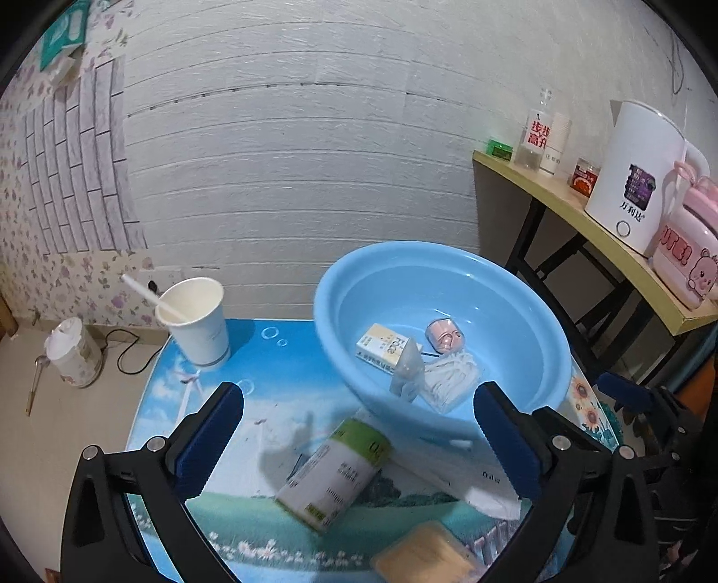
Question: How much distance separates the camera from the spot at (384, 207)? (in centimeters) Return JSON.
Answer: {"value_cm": 64.9}

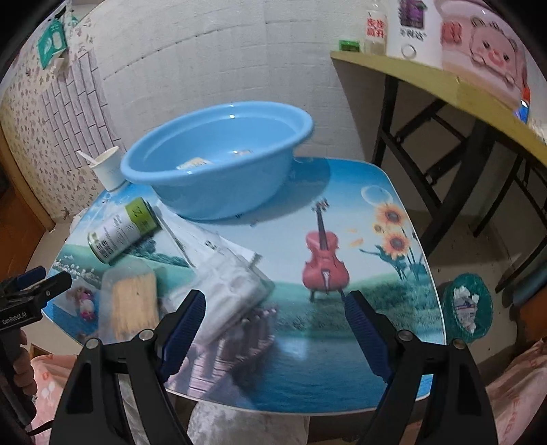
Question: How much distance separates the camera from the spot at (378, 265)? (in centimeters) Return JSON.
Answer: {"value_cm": 19.6}

